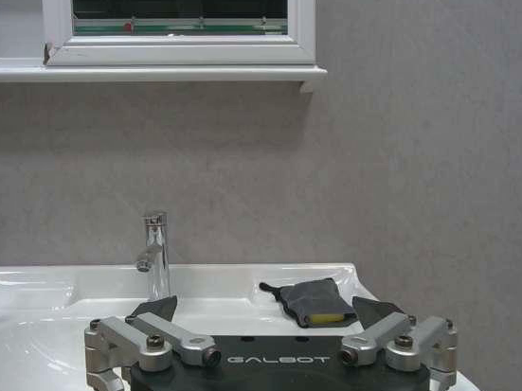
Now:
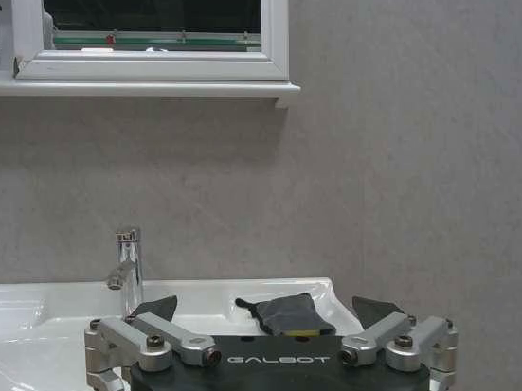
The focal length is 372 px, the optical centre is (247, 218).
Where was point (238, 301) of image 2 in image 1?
[262, 285]
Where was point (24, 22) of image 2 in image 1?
[53, 9]
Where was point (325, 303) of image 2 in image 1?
[349, 288]
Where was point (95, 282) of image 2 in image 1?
[123, 265]
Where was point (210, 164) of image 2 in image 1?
[235, 149]
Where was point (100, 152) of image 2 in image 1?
[127, 138]
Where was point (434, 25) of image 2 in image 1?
[466, 3]
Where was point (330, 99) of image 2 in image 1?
[355, 83]
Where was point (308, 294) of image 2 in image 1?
[331, 279]
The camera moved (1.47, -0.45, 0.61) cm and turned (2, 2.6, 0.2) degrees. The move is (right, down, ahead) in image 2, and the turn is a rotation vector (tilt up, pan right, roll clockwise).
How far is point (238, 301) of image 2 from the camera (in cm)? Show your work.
Match in image 1: (262, 285)
Lens distortion: small
Without the rotation = (262, 285) rotated by (-2, -2.6, -0.2) degrees = (245, 298)
Disparity in x = 245 - 238 = 7 px, too small to triangulate
Estimated depth ≈ 75.5 cm
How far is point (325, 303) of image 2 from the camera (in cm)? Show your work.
Match in image 1: (349, 288)
Lens distortion: small
Without the rotation = (349, 288) rotated by (-2, -2.6, -0.2) degrees = (332, 300)
Disparity in x = 332 - 325 = 7 px, too small to triangulate
Estimated depth ≈ 73.8 cm
